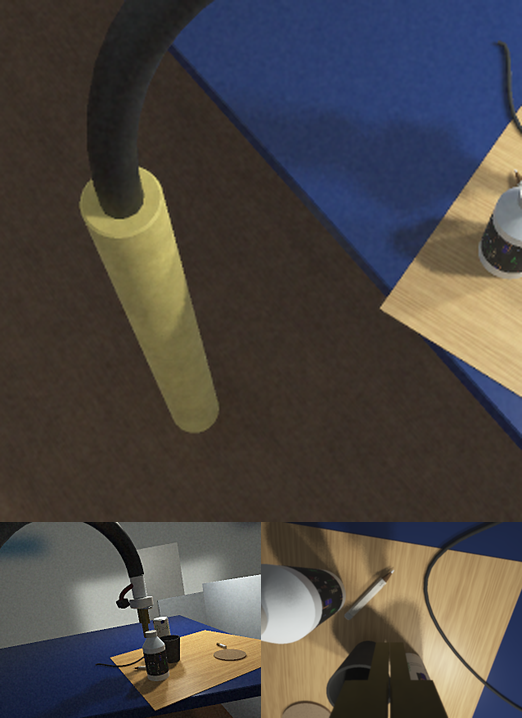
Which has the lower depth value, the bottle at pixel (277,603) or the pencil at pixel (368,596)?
It looks like the bottle is nearer.
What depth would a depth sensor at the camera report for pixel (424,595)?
I'd estimate 196 millimeters.
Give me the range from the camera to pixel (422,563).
Roughly 186 millimeters.
